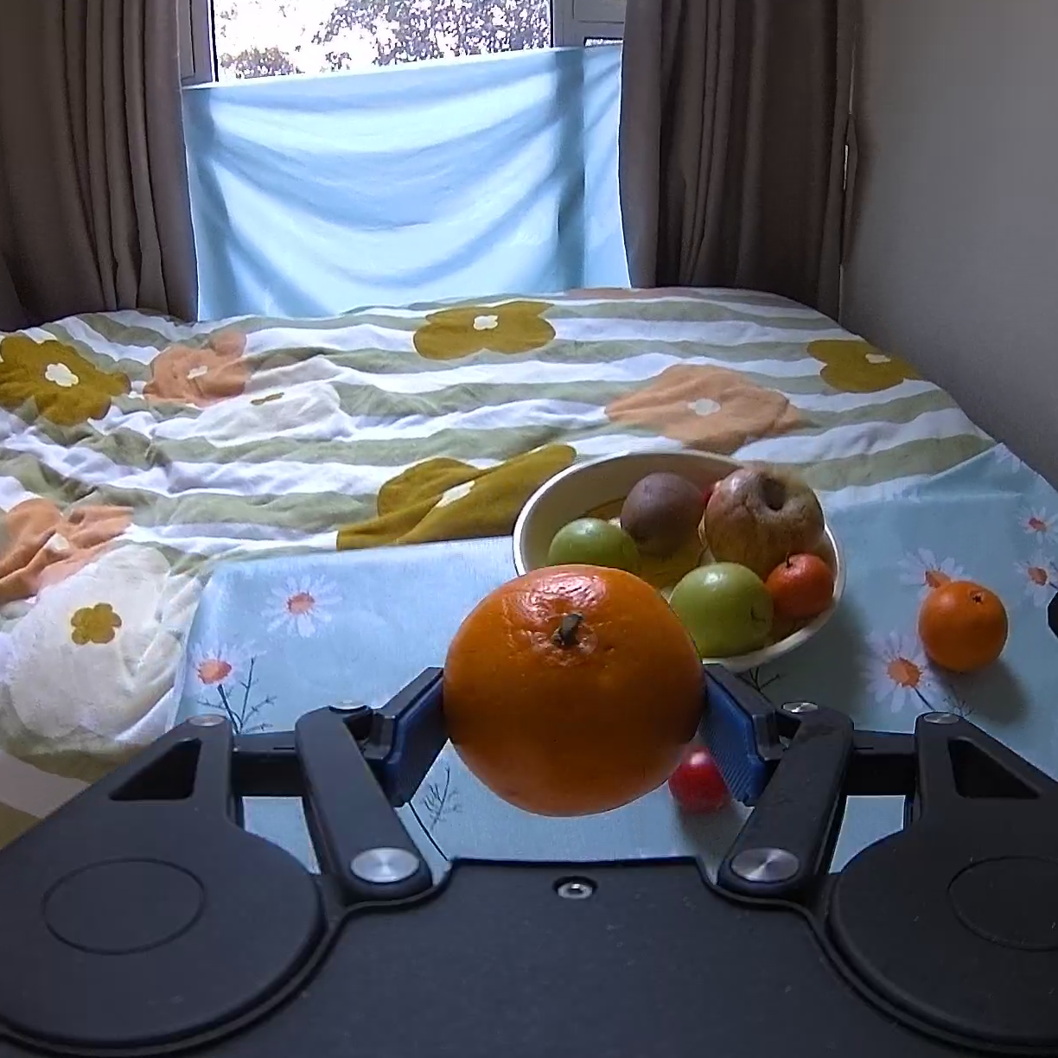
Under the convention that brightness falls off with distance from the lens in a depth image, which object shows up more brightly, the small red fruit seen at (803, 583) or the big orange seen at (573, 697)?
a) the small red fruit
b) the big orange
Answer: b
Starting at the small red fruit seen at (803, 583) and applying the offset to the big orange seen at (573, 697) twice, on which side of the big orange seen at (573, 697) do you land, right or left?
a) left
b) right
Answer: a
